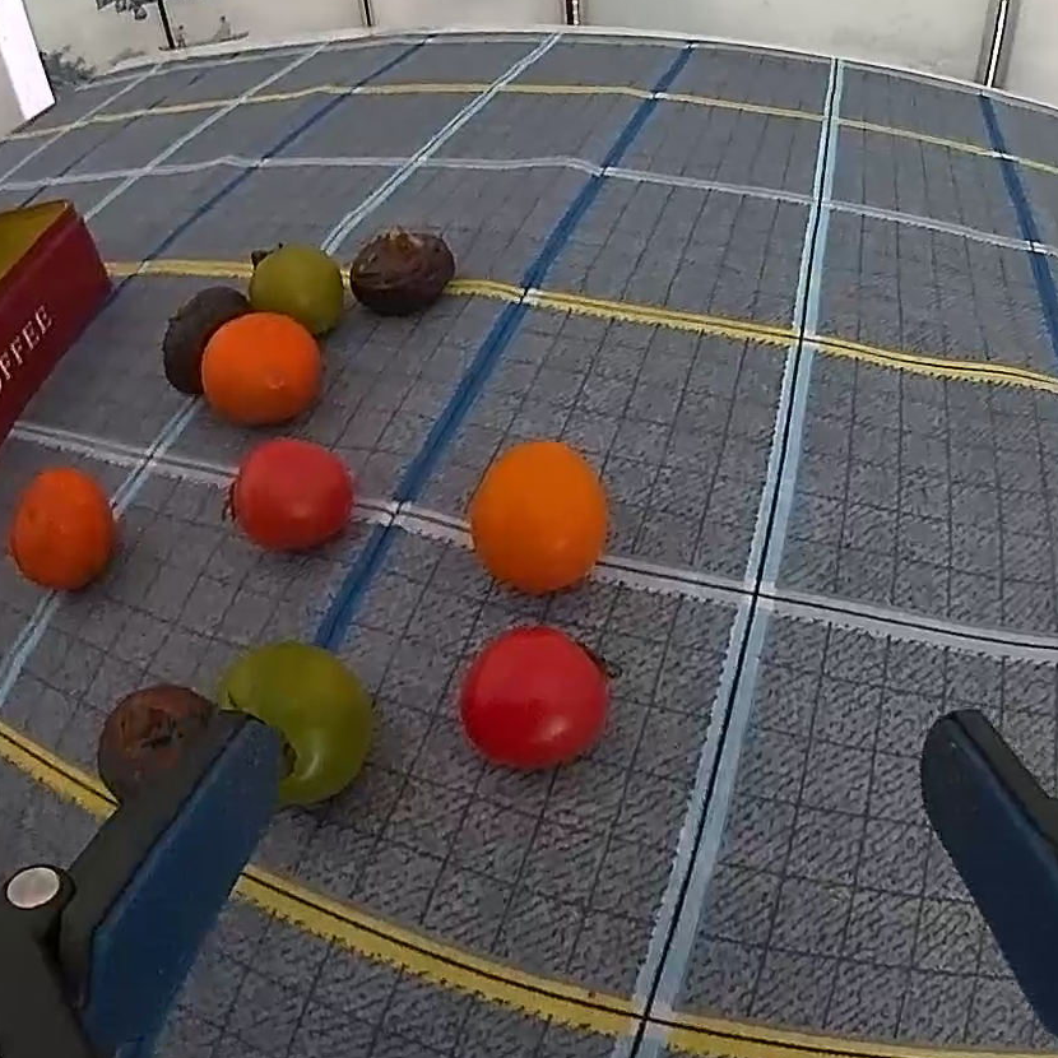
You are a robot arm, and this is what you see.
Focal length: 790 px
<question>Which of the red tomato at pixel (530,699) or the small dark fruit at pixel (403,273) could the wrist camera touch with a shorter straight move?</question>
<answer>the red tomato</answer>
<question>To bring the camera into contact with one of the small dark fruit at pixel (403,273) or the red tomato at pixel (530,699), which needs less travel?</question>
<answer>the red tomato</answer>
